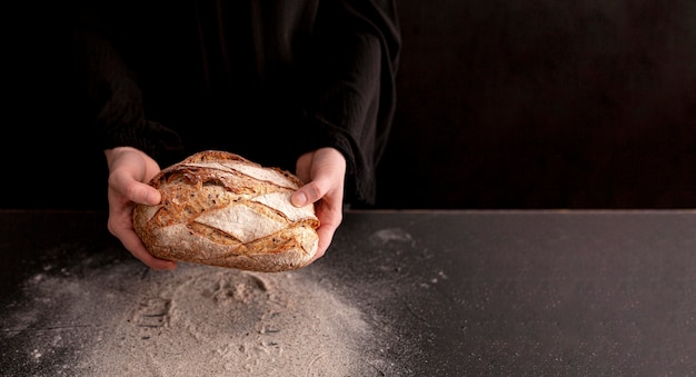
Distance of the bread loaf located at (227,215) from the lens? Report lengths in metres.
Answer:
Roughly 1.106 metres
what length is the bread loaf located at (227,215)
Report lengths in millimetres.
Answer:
Roughly 220 millimetres
